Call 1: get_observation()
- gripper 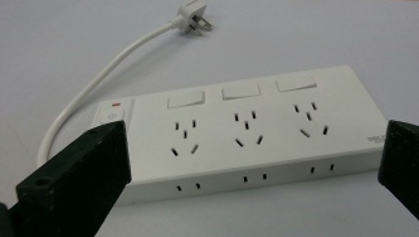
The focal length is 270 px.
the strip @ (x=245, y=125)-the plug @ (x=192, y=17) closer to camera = strip
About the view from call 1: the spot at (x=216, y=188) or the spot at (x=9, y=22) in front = spot at (x=216, y=188)
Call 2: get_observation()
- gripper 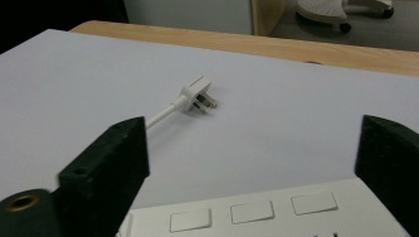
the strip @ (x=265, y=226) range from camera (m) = 0.182
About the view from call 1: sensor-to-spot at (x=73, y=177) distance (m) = 0.068
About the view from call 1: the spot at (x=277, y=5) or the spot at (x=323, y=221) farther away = spot at (x=277, y=5)
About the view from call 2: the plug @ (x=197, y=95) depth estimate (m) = 0.303
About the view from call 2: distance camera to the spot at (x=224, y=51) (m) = 0.444
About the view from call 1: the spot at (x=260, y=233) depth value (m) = 0.164
